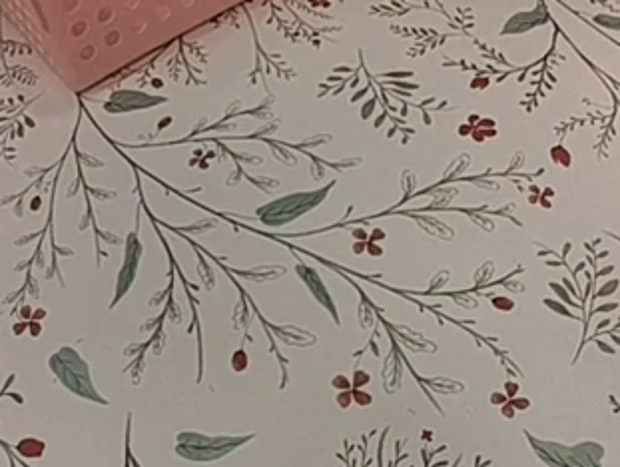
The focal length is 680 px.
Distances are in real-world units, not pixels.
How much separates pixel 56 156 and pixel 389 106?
0.16m

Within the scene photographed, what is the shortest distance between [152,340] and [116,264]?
4.0 cm

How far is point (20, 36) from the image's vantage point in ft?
1.24

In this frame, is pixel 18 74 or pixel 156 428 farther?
pixel 18 74

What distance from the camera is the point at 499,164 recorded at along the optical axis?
283mm

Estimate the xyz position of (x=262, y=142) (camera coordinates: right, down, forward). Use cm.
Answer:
(-2.2, -4.1, 30.3)

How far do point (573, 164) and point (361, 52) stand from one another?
0.396ft

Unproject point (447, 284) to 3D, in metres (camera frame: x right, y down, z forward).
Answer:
(0.052, 0.019, 0.251)

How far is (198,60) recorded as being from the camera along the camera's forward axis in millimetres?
343

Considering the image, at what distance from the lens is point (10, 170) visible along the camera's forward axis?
0.31m

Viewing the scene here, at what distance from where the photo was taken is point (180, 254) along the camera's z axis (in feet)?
0.89

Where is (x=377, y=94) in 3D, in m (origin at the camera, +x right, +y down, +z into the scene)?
(0.032, -0.065, 0.315)

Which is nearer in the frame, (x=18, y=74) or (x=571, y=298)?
(x=571, y=298)

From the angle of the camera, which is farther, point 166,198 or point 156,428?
point 166,198

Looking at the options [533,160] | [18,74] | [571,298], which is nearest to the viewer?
[571,298]

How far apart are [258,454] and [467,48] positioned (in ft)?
0.73

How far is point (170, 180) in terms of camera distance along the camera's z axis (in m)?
0.29

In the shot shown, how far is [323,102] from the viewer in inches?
12.40

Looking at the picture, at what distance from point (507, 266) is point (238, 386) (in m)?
0.11

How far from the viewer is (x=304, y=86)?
1.060ft

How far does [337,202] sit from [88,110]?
0.466 feet

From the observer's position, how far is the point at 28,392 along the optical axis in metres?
0.24

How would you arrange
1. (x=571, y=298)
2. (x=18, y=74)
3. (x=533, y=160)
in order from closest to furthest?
(x=571, y=298) < (x=533, y=160) < (x=18, y=74)
